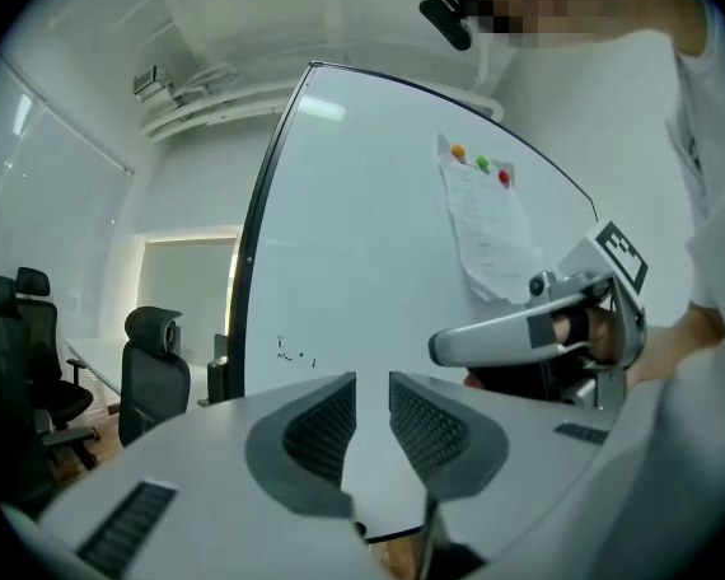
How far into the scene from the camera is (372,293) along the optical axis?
0.220 meters

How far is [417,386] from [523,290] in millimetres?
284

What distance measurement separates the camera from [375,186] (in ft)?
0.777

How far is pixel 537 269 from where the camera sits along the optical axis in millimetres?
267

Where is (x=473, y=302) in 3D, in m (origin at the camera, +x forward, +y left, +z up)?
(0.247, -0.156, -0.019)

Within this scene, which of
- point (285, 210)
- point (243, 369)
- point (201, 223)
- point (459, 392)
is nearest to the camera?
point (459, 392)

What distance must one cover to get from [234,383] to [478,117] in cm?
69.9

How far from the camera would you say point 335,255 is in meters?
0.217

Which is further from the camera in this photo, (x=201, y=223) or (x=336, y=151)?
(x=201, y=223)

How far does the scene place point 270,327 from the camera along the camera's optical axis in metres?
0.195

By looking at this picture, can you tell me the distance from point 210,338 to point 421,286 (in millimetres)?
1606

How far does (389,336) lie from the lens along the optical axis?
0.220m

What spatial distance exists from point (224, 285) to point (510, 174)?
1707 mm

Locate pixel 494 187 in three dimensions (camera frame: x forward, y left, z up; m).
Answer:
(0.289, -0.249, 0.192)

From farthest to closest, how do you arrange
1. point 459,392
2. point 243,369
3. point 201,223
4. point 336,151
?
point 201,223, point 336,151, point 243,369, point 459,392

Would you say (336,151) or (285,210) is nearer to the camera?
(285,210)

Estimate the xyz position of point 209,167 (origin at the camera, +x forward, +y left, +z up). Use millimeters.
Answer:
(1276, 1396, 1079)

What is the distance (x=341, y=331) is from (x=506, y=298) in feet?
0.719

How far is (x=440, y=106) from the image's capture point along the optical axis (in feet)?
0.978

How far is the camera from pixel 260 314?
194 millimetres

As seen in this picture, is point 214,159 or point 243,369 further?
point 214,159

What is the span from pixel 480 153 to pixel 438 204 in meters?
0.205

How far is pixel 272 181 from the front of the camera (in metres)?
0.210
